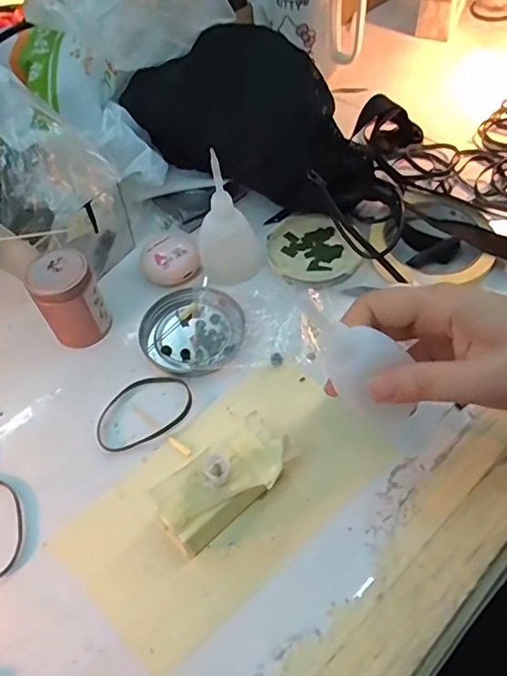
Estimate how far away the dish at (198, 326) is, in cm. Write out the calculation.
Edges: (138, 331), (245, 331)
Real size: about 8.2 cm
Size in pixels = 245 - 138 = 107 px
Focal length: about 530 px
Distance from the camera = focal length * real size / size in pixels = 530 * 8.2 / 107 = 40.6 cm
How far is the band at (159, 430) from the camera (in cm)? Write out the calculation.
Edges: (95, 431), (191, 391)
Real size: about 7.2 cm
Size in pixels = sqrt((191 - 95)^2 + (431 - 391)^2) = 104 px
Distance from the camera = focal length * real size / size in pixels = 530 * 7.2 / 104 = 36.7 cm
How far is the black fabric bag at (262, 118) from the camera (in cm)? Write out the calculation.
Edges: (205, 30), (351, 209)
Real size: about 20.8 cm
Size in pixels = sqrt((351 - 205)^2 + (209 - 30)^2) = 231 px
Distance from the camera = focal length * real size / size in pixels = 530 * 20.8 / 231 = 47.7 cm
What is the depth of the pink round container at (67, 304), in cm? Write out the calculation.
Edges: (45, 253), (94, 344)
Real size: about 7.7 cm
Size in pixels = sqrt((94 - 45)^2 + (344 - 253)^2) = 103 px
Distance from the camera = focal length * real size / size in pixels = 530 * 7.7 / 103 = 39.6 cm
